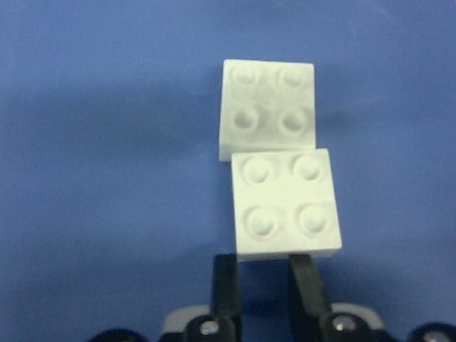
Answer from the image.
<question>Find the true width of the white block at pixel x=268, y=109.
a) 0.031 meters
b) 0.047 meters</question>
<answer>a)</answer>
